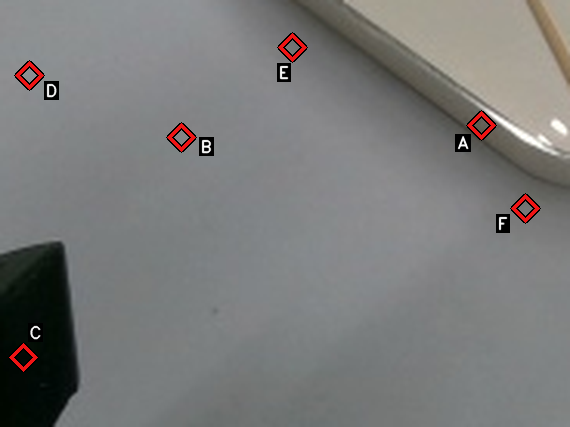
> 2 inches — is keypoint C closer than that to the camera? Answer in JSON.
{"value": false}
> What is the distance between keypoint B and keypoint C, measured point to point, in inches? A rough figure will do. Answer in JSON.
{"value_in": 4}
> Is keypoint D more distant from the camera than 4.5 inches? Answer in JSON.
{"value": true}
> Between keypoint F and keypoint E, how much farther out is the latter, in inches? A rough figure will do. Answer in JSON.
{"value_in": 1}
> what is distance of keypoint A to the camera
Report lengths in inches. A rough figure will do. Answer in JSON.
{"value_in": 6}
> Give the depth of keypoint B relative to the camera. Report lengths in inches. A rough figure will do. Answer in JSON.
{"value_in": 7}
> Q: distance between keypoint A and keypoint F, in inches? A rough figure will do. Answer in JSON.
{"value_in": 1}
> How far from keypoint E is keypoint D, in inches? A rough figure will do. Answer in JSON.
{"value_in": 3}
